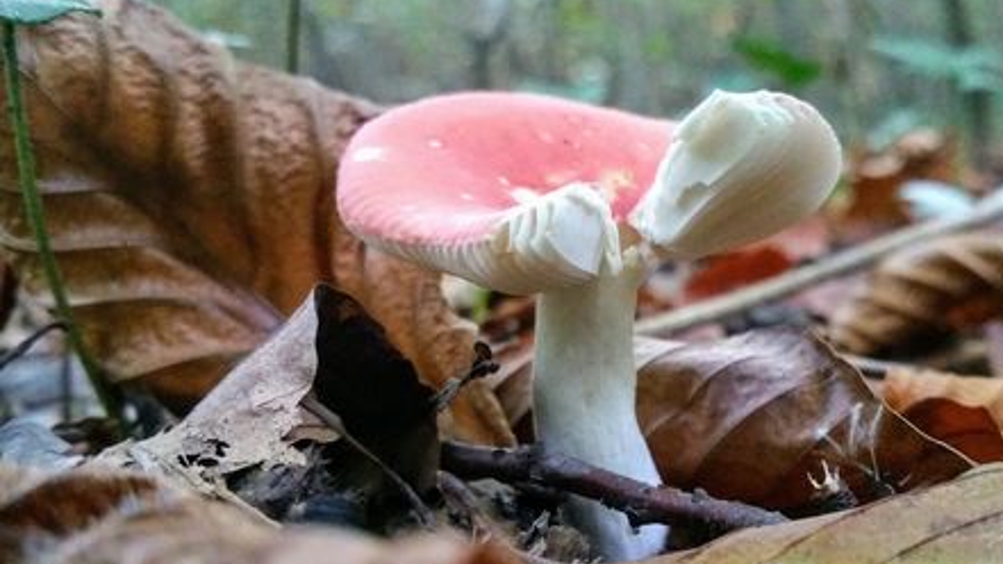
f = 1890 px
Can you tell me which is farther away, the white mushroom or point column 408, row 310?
point column 408, row 310

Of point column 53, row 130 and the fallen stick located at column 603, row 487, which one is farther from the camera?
point column 53, row 130

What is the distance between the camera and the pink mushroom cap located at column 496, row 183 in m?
0.283

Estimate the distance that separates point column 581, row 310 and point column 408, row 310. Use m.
0.051

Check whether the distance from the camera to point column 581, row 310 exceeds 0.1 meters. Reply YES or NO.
YES

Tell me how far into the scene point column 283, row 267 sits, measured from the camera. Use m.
0.344

